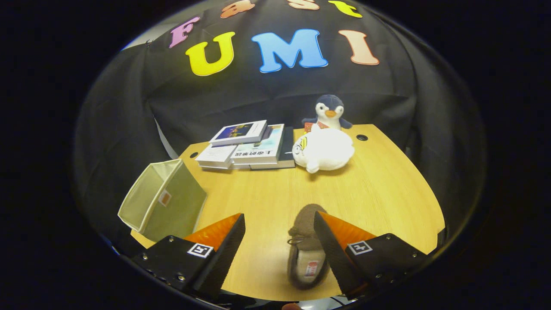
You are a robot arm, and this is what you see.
At what distance from the camera does pixel (308, 100) appear? Use a full sentence.
Answer: From the lens, pixel (308, 100) is about 26.0 inches away.
Check which of pixel (279, 226) and pixel (287, 196) is farther from the camera. Use a full sentence.
Answer: Of the two, pixel (279, 226) and pixel (287, 196), the farther is pixel (287, 196).
i need the depth for pixel (294, 167)
Use a full sentence.
Answer: From where the picture was taken, pixel (294, 167) is about 18.0 inches away.
whats closer to the camera pixel (239, 177) or pixel (242, 103)
Use a full sentence.
Answer: Of the two, pixel (239, 177) and pixel (242, 103), the one nearest the camera is pixel (239, 177).
